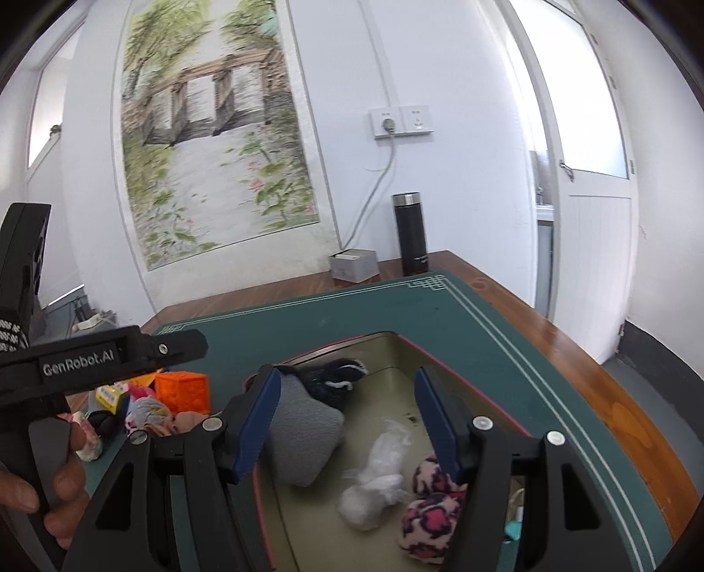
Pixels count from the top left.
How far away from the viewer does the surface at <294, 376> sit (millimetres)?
238
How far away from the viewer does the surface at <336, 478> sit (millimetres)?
195
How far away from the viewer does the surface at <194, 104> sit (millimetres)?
582
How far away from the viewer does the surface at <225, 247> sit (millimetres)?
765
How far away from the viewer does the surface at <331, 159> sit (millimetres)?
676
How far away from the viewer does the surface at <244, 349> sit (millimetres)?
447
